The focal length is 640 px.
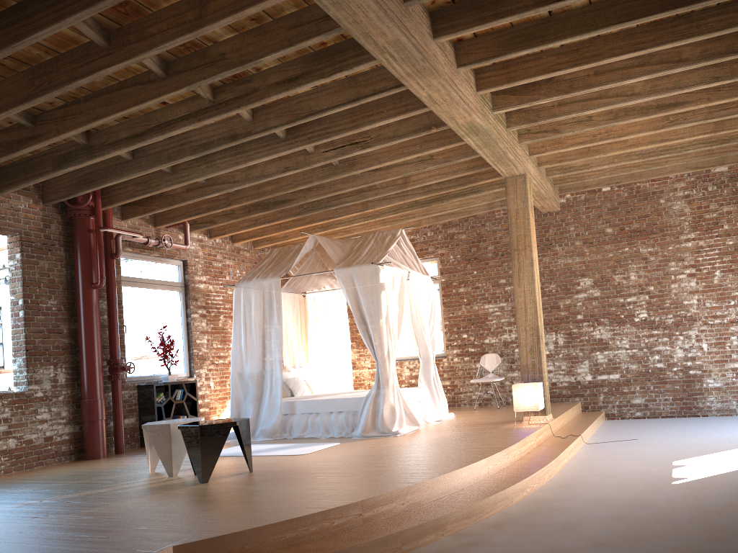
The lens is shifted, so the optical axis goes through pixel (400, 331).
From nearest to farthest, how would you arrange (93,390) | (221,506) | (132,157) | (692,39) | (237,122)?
(221,506) → (692,39) → (237,122) → (132,157) → (93,390)

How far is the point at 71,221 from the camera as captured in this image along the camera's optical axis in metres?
7.92

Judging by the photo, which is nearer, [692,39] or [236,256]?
[692,39]

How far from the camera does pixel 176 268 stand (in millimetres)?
9663

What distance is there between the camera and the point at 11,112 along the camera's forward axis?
5261 mm

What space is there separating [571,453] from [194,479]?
3.89m

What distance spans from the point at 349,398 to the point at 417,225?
4.44 m

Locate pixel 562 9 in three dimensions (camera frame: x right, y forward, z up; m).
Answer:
(1.29, 5.11, 2.60)

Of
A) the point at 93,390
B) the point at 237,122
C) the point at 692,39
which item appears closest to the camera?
the point at 692,39

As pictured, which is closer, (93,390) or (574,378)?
(93,390)

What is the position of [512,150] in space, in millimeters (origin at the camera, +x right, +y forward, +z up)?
(1271, 7302, 2084)

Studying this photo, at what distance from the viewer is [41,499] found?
5179mm

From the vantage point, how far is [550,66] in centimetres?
578

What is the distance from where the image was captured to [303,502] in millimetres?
4246

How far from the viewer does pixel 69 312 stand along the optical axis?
25.5 ft

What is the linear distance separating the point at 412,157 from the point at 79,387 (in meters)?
4.94

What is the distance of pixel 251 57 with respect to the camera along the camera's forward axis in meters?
4.96

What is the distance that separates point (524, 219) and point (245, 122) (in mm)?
3573

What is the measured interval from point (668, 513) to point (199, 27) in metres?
4.72

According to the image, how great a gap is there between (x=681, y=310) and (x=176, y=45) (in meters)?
7.97

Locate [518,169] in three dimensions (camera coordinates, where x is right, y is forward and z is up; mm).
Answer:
(1438, 7803, 1989)

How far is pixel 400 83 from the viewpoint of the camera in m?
5.74

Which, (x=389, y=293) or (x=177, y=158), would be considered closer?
(x=177, y=158)
